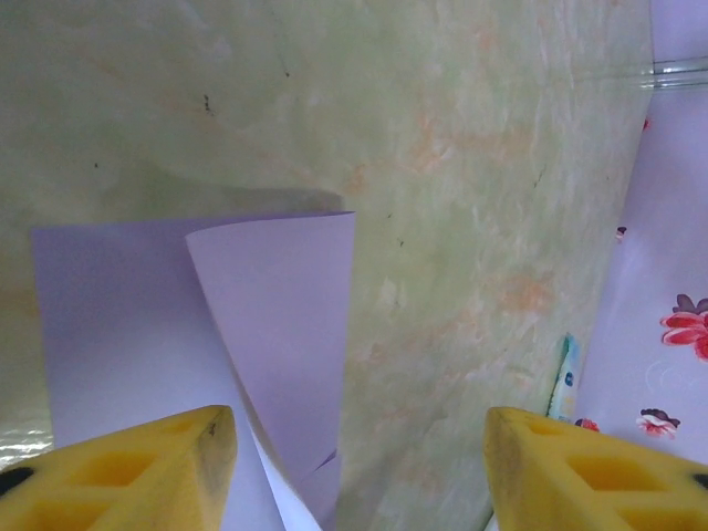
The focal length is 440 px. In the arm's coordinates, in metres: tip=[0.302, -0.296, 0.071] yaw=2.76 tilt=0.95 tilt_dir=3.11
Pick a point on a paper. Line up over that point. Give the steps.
Paper: at (136, 354)
Where the gripper would land: (218, 341)
Offset right in the picture: about -0.022 m
Offset up in the picture: about 0.003 m
Picture right, in the arm's axes = (cos(yaw), sin(yaw)) = (cos(2.76), sin(2.76)) = (-0.928, 0.372)
Picture up, in the arm's axes = (-sin(yaw), cos(yaw)) = (-0.372, -0.928)
Move = offset right * picture right + offset up * picture up = -0.022 * (-0.928, 0.372) + 0.003 * (-0.372, -0.928) = (0.019, -0.011) m
New position = tip + move = (0.302, -0.296) + (0.019, -0.011) = (0.321, -0.307) m
Length of the move = sqrt(0.019^2 + (-0.011)^2) = 0.022 m
Lined up before moving (within 0.02 m)? 0.022 >= 0.02, so no
